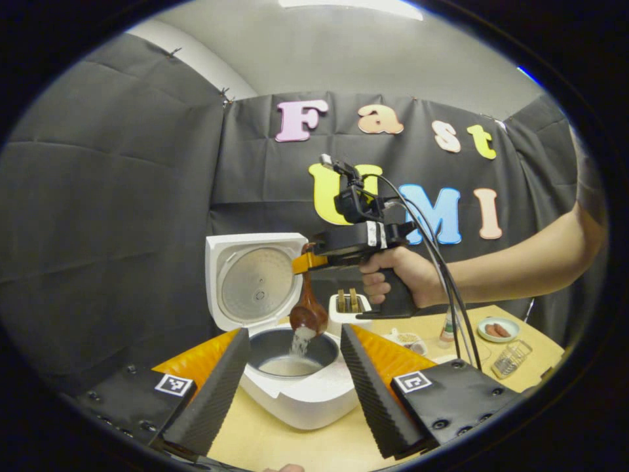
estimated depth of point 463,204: 34.3 inches.
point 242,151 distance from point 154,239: 26.7 inches.
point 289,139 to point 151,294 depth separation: 15.5 inches.
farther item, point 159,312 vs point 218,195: Point 218,195.
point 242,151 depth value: 39.0 inches.
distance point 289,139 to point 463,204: 38.8 inches.
